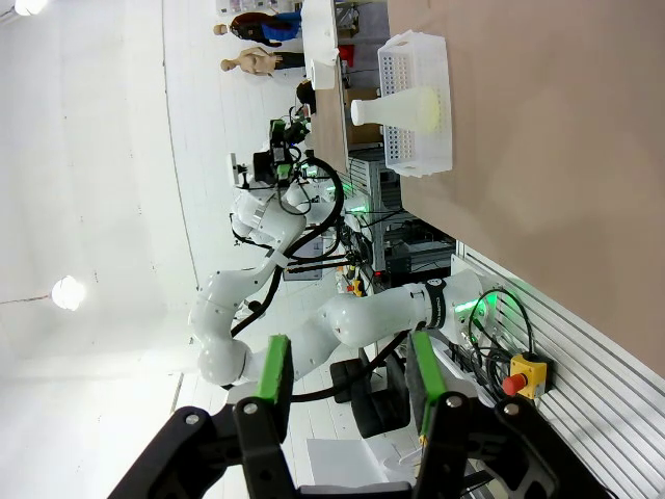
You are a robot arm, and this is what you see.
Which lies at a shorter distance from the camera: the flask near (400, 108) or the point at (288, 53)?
the flask near (400, 108)
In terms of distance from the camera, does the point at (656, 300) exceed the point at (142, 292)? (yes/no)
no
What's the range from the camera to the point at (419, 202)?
0.91 m
